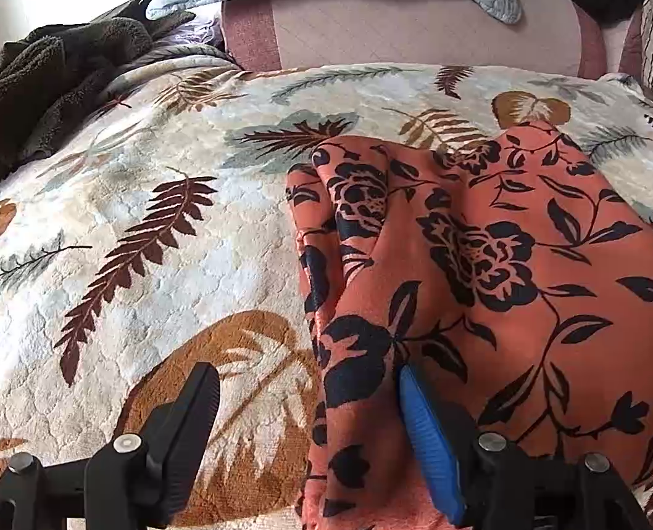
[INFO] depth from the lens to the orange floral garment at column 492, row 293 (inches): 6.6
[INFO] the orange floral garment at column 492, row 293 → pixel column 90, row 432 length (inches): 8.8
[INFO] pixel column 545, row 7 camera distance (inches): 21.0
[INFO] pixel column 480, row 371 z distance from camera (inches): 5.4
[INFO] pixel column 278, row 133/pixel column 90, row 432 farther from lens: pixel column 278, row 133
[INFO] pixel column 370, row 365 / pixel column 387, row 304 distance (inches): 1.0
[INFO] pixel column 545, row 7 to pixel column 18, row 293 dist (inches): 36.7
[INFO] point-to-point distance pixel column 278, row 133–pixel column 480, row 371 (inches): 13.2
